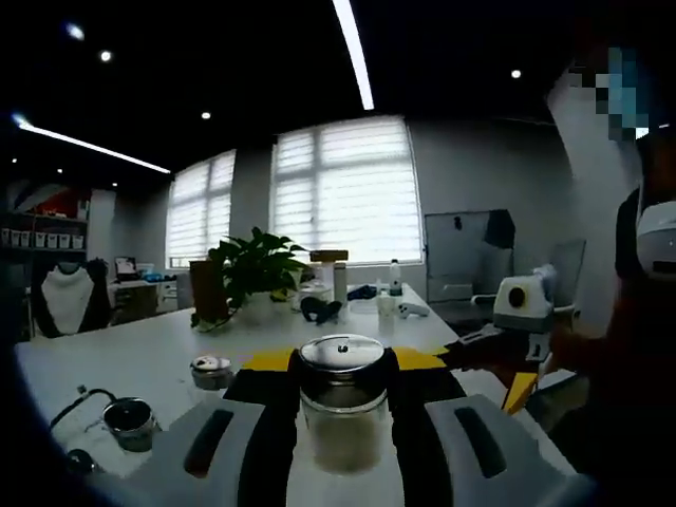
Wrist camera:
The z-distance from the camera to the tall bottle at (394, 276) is 1.08 metres.
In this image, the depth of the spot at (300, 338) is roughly 0.63 metres.
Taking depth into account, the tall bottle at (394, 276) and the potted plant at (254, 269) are 0.66 metres apart.
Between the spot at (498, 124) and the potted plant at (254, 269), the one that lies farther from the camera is the spot at (498, 124).
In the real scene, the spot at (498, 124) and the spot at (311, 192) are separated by 2.51 metres, point to point.
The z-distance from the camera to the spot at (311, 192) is 2.48 metres.
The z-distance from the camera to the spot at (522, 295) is 0.19 metres.
